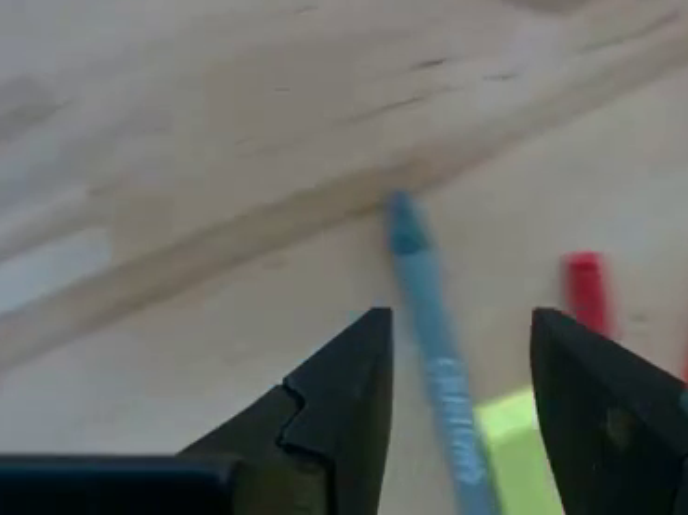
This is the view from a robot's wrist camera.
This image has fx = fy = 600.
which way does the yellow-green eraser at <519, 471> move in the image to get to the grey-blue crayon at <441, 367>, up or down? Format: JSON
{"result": "up"}

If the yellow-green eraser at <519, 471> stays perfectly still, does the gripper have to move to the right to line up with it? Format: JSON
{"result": true}

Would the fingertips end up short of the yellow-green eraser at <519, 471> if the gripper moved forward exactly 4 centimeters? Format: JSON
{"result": false}

